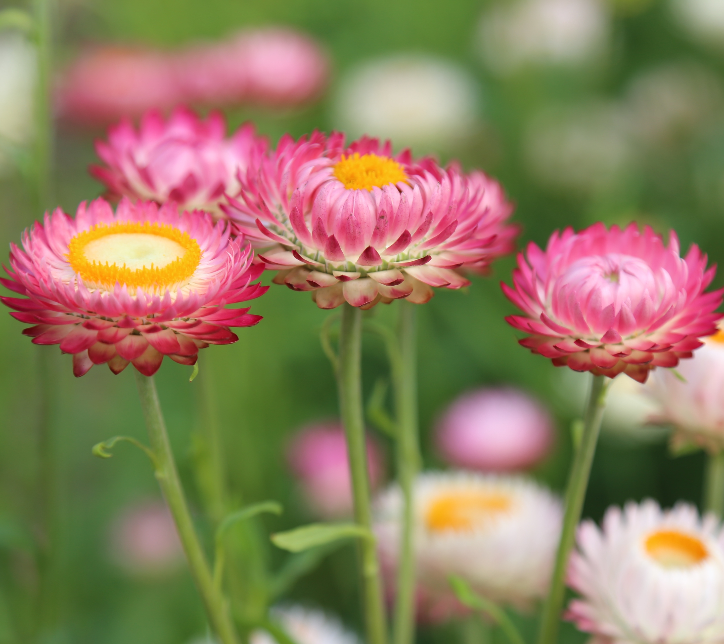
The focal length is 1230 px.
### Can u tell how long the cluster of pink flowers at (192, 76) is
4.2 inches

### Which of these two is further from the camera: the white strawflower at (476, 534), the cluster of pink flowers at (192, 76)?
The cluster of pink flowers

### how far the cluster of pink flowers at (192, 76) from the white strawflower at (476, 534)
8.8 inches

